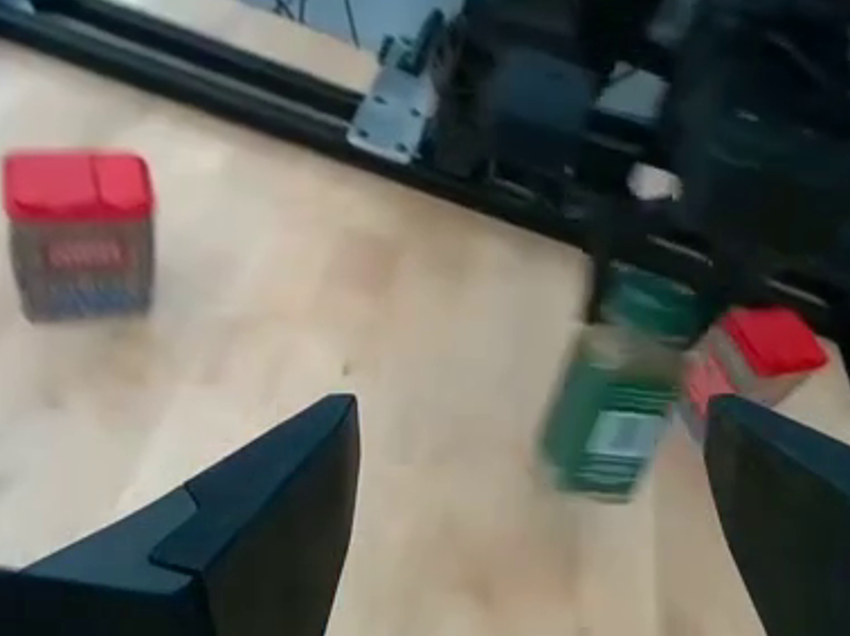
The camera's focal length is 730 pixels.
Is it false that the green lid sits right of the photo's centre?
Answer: No.
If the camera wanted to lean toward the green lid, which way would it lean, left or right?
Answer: Right.
